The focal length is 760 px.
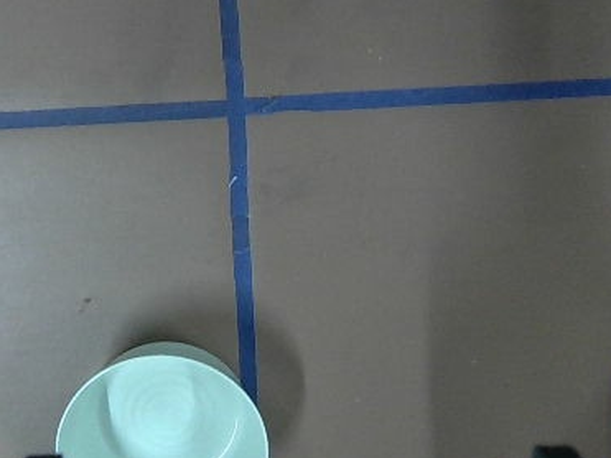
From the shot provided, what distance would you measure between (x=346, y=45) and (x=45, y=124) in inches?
6.88

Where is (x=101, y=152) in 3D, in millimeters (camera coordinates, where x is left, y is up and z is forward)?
(116, 43, 424)

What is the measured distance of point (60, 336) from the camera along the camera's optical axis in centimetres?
45.2

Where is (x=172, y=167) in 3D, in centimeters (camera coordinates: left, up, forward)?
(7.6, 3.5, 43.0)

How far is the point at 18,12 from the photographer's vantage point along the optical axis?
39.9cm

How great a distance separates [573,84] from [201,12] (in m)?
0.212

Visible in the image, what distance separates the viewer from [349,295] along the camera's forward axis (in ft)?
1.512

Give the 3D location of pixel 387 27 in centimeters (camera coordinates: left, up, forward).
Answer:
(-4.5, 11.1, 42.0)

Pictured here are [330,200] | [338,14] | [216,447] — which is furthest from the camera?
[216,447]

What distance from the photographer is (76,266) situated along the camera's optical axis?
44.1 centimetres

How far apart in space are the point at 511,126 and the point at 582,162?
1.87 inches

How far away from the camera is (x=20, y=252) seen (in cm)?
43.6

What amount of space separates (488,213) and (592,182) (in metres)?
0.062

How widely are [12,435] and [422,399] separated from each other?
255 mm

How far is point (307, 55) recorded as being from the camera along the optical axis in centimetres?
42.0

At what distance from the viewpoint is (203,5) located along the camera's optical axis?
0.407m

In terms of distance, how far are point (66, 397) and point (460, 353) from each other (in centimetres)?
24.2

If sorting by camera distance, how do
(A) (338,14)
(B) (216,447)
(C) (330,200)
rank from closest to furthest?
(A) (338,14) < (C) (330,200) < (B) (216,447)

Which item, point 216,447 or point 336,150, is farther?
point 216,447

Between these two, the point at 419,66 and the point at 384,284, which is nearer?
the point at 419,66

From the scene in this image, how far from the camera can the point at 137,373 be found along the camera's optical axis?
460mm

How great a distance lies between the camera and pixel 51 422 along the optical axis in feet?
1.533

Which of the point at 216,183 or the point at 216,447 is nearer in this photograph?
the point at 216,183
